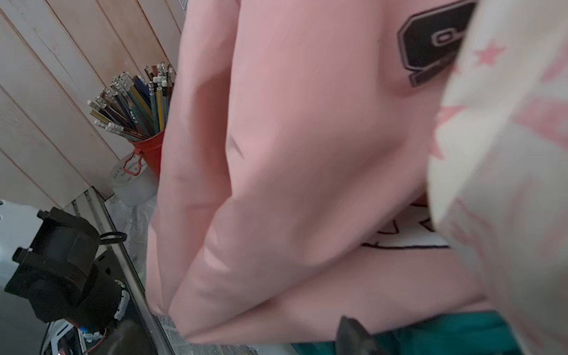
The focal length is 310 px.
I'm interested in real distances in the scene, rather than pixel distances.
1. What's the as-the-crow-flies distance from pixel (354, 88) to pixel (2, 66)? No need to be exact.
Close to 609mm.
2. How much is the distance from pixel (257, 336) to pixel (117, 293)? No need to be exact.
My estimate is 272mm.
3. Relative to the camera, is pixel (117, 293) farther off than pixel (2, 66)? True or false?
false
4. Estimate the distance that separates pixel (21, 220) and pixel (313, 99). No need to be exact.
It comes to 320mm.
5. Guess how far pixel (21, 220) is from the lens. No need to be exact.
Its depth is about 272mm.
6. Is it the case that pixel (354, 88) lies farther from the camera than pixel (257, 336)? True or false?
false
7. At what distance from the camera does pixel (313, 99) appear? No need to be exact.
About 101mm from the camera.
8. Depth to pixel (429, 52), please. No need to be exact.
Looks like 105mm.
